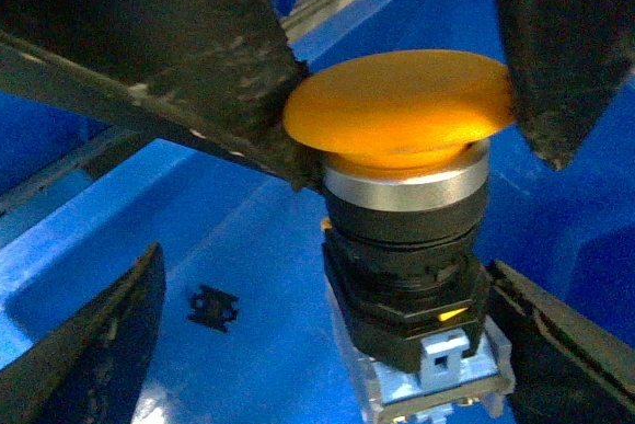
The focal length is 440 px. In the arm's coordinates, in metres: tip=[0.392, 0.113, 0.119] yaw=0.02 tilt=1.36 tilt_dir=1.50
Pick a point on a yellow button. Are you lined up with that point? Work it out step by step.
Yellow button: pixel (400, 107)
Going straight down, the gripper lands at: (319, 272)
Error right in the picture: about -0.013 m, after correcting for the viewing angle (in raw pixels, the point is right of the landing spot)
Error up in the picture: about -0.007 m, after correcting for the viewing angle (in raw pixels, the point is above the landing spot)
Picture right, in the arm's axes = (cos(yaw), sin(yaw)) = (cos(0.02), sin(0.02)) = (1.000, 0.020)
Picture up, in the arm's axes = (-sin(yaw), cos(yaw)) = (-0.020, 1.000)
Move = error right * picture right + error up * picture up = -0.013 * (1.000, 0.020) + (-0.007) * (-0.020, 1.000) = (-0.013, -0.007) m
Goal = tip + move = (0.392, 0.113) + (-0.013, -0.007) = (0.379, 0.106) m
Length of the move = sqrt((-0.013)^2 + (-0.007)^2) = 0.015 m
Lined up (within 0.02 m)? 0.015 < 0.02, so yes
